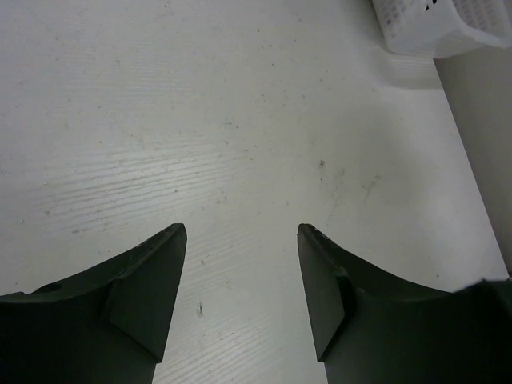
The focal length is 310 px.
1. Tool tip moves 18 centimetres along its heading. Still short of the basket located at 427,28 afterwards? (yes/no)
Yes
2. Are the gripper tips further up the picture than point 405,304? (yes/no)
Yes
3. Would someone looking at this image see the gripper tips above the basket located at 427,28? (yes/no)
No
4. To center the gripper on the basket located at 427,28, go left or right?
right
